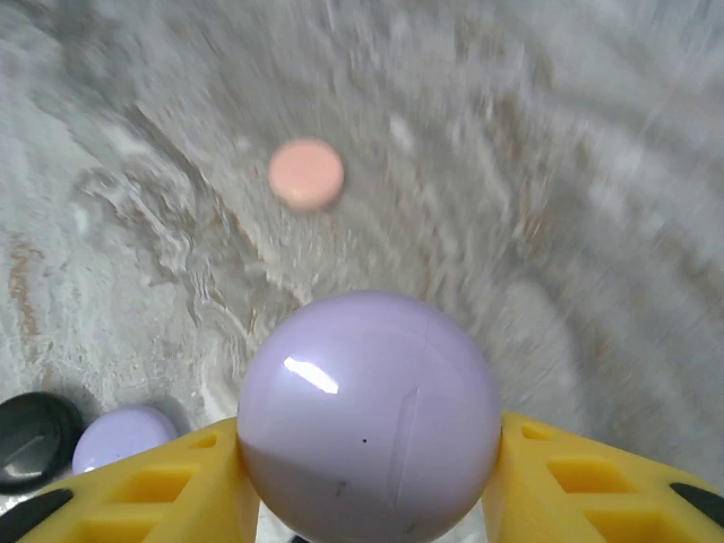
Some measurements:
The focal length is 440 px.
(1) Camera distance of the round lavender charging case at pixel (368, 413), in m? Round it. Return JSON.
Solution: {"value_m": 0.07}
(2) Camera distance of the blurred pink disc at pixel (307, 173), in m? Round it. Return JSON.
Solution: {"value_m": 0.28}
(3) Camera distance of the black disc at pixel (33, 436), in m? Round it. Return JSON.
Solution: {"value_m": 0.22}
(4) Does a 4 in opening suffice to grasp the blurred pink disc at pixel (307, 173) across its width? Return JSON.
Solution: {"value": true}
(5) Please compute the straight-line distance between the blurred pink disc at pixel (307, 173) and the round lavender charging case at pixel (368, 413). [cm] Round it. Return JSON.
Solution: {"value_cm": 23}
